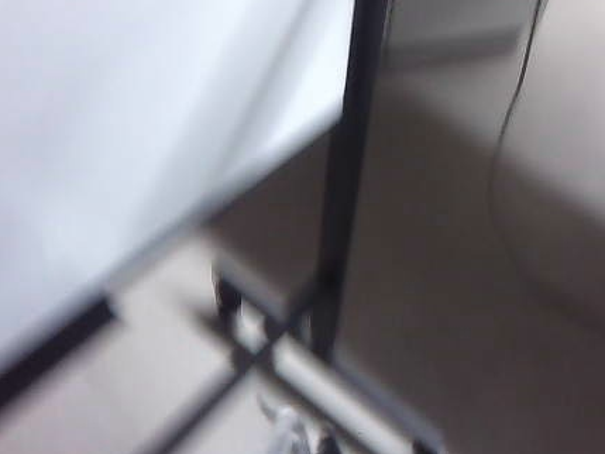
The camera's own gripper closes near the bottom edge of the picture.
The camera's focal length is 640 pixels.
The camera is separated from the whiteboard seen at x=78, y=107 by 40 cm.
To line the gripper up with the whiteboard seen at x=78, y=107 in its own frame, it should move 17 cm left and 7 cm down.
